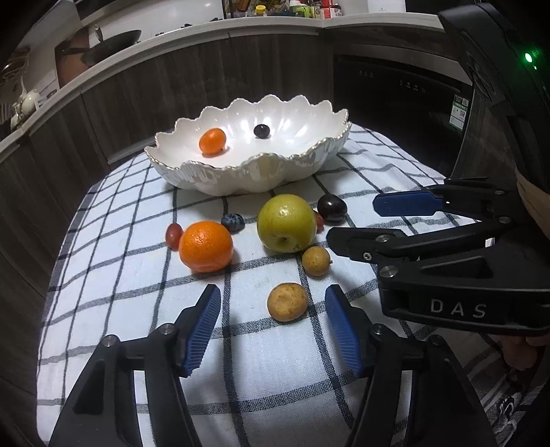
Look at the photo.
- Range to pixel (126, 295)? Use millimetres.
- 157 millimetres
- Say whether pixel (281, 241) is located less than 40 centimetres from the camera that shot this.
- Yes
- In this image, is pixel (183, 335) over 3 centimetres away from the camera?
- Yes
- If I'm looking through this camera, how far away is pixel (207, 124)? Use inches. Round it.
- 13 inches
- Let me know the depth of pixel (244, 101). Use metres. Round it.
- 0.35 metres
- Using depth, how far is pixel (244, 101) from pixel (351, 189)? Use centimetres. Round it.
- 28 centimetres
